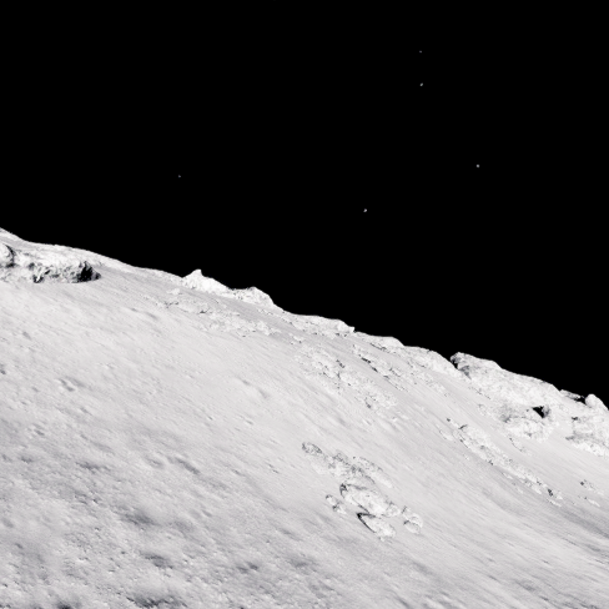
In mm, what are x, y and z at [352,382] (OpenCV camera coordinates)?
(3440, 5494, 27793)

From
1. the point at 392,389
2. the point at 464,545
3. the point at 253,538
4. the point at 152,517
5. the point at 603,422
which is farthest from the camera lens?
the point at 603,422

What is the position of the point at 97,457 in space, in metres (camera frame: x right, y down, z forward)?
(-5.46, 4.10, 11.18)

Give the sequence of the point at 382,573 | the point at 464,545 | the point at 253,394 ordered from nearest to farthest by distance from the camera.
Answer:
the point at 382,573 < the point at 464,545 < the point at 253,394

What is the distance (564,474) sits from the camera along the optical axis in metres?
41.9

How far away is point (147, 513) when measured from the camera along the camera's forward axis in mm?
9893

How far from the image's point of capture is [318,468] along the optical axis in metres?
16.1

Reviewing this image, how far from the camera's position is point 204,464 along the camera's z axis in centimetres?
1312

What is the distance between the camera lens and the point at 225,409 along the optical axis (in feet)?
57.8

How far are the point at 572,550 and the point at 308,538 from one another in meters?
16.9

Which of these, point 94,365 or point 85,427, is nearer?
point 85,427

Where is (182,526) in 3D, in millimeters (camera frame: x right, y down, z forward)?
(-2890, 5360, 9998)

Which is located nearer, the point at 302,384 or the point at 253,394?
the point at 253,394

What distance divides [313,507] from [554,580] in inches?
436

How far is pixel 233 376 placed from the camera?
70.4 feet

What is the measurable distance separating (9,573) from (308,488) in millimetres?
9391

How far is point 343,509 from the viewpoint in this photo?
13946 mm

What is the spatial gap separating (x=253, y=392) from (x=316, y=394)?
4.73 m

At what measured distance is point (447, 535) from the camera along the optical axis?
15.9 m

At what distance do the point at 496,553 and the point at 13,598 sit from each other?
16.6 meters

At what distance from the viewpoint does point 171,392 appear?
17.0 m

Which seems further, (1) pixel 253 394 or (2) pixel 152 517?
(1) pixel 253 394

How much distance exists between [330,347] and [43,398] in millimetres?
25362
